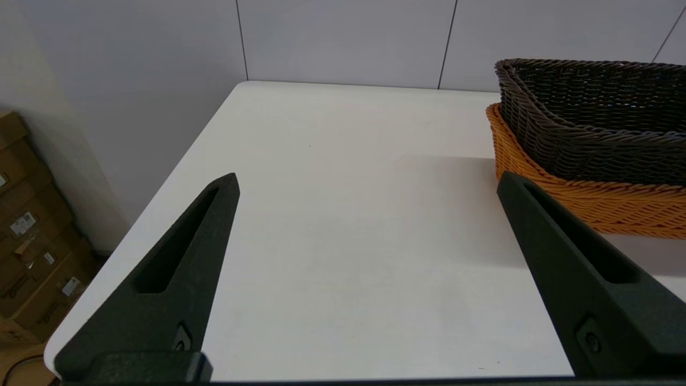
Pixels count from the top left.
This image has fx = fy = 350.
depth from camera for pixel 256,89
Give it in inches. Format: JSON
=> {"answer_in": 26.3}
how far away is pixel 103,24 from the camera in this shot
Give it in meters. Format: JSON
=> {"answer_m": 0.609}
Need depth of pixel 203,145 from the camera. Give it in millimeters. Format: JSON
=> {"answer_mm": 513}
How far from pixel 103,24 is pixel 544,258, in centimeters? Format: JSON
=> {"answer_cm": 78.1}
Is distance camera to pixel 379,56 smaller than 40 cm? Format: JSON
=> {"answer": false}
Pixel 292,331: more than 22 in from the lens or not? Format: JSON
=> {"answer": false}
